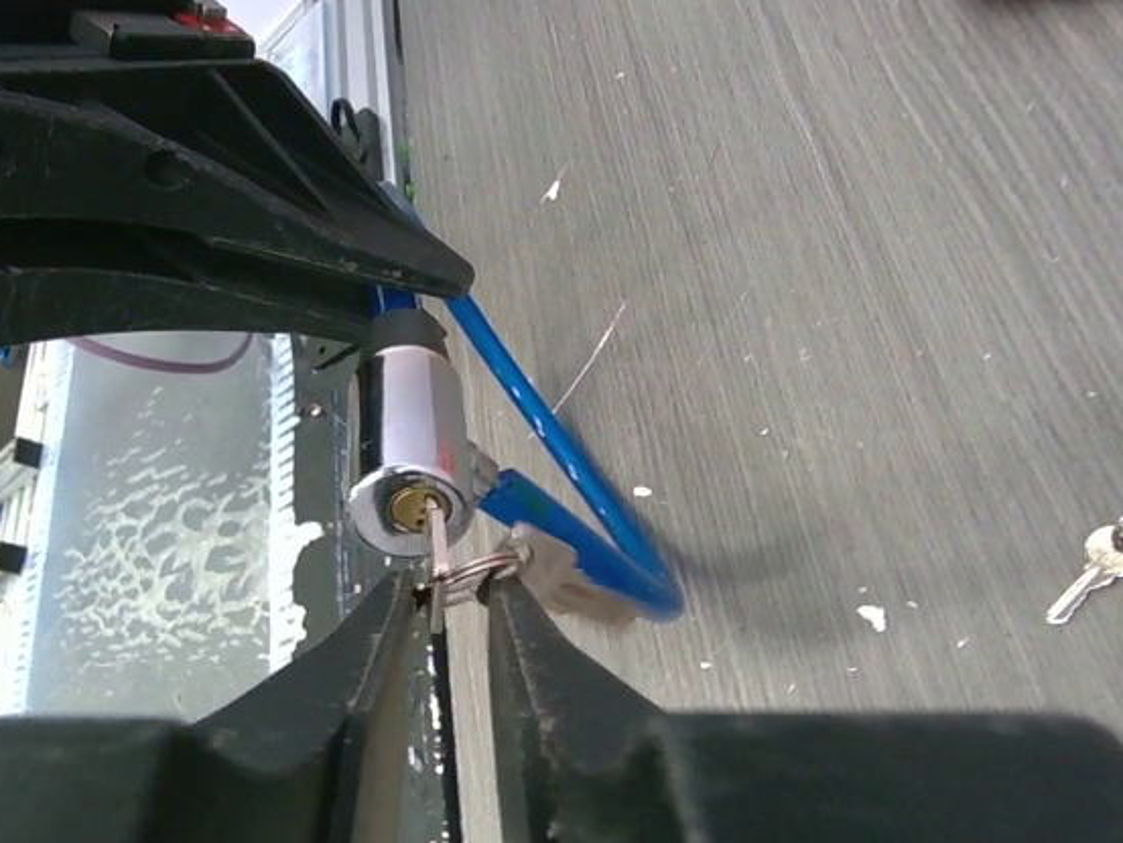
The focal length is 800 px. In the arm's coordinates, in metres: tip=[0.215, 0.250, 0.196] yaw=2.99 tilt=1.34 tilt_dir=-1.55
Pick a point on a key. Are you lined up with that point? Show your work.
Key: at (1103, 567)
Spot straight below the gripper: (450, 592)
Offset right in the image ≈ 0.106 m
Offset up in the image ≈ 0.030 m
Image right, in the arm's axes = (cos(yaw), sin(yaw)) = (cos(2.99), sin(2.99)) = (-0.989, 0.151)
Image up, in the arm's axes = (-sin(yaw), cos(yaw)) = (-0.151, -0.989)
Move = offset right × image right + offset up × image up = 0.106 × (-0.989, 0.151) + 0.030 × (-0.151, -0.989) = (-0.109, -0.014) m
Target = tip + move = (0.215, 0.250) + (-0.109, -0.014) = (0.106, 0.236) m
Length of the move = √((-0.109)² + (-0.014)²) = 0.110 m
Lined up (within 0.02 m)? 0.110 ≥ 0.02, so no
